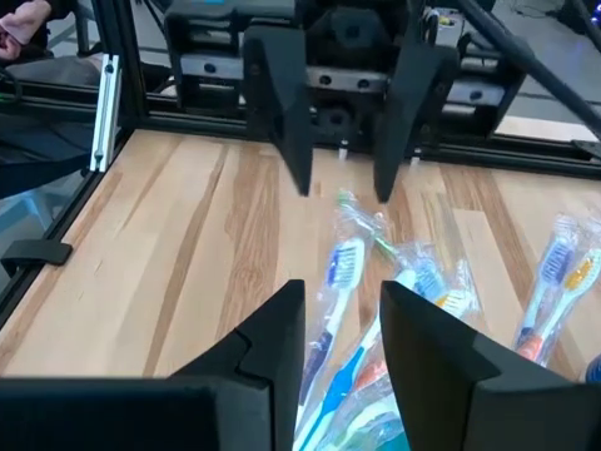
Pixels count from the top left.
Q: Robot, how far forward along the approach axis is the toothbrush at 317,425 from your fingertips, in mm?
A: The along-axis distance from the fingertips to the toothbrush at 317,425 works out to 139 millimetres.
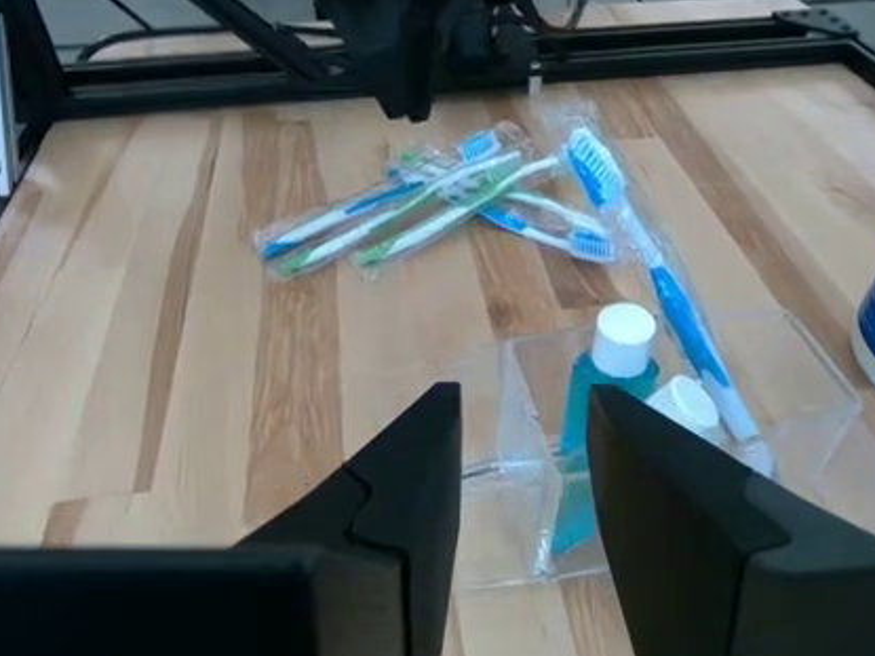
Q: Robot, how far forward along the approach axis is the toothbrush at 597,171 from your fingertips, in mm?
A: The along-axis distance from the fingertips to the toothbrush at 597,171 works out to 159 millimetres.
